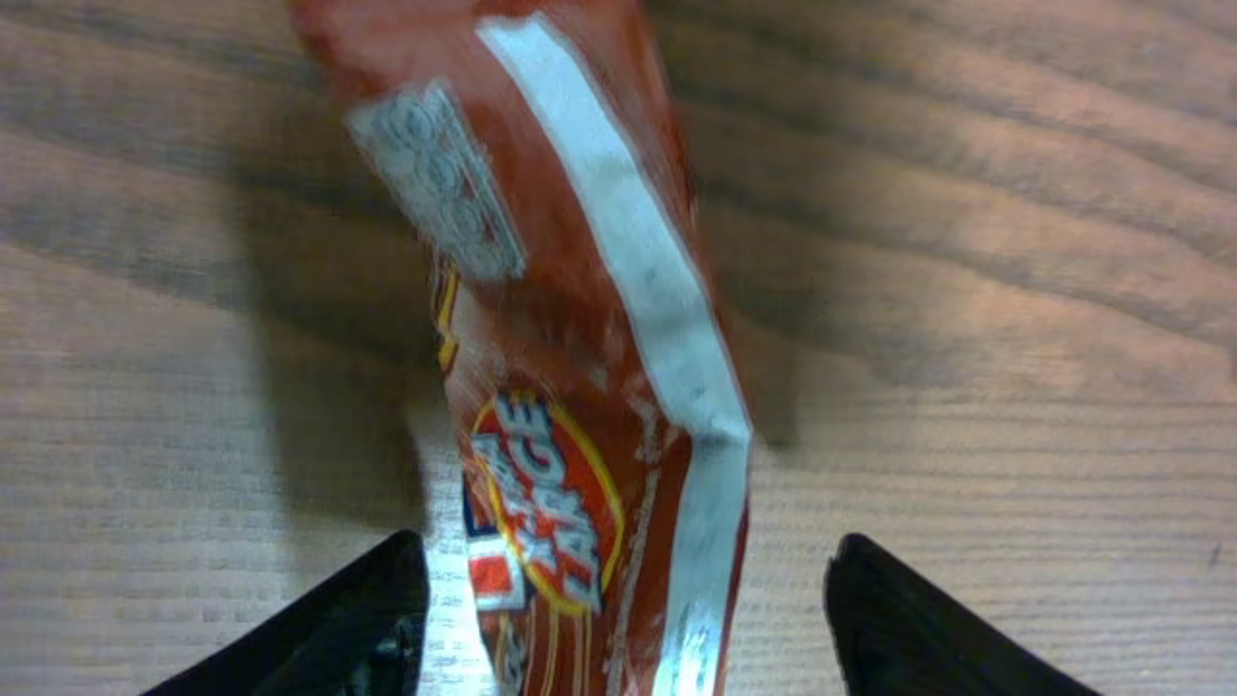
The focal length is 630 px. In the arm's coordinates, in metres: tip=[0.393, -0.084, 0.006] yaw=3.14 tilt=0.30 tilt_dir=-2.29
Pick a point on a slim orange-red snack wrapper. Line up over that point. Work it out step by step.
Slim orange-red snack wrapper: at (611, 596)
Spot straight below the gripper: (619, 571)
Offset right in the image ~ -0.003 m
Offset up in the image ~ 0.003 m
Image right, in the arm's axes = (cos(yaw), sin(yaw)) = (cos(3.14), sin(3.14)) = (-1.000, 0.002)
Image up, in the arm's axes = (-sin(yaw), cos(yaw)) = (-0.002, -1.000)
Move = offset right * image right + offset up * image up = -0.003 * (-1.000, 0.002) + 0.003 * (-0.002, -1.000) = (0.003, -0.003) m
Goal = tip + move = (0.393, -0.084) + (0.003, -0.003) = (0.396, -0.087) m
Length of the move = sqrt(0.003**2 + (-0.003)**2) = 0.004 m
Lined up before the move (within 0.02 m)? 0.004 < 0.02, so yes
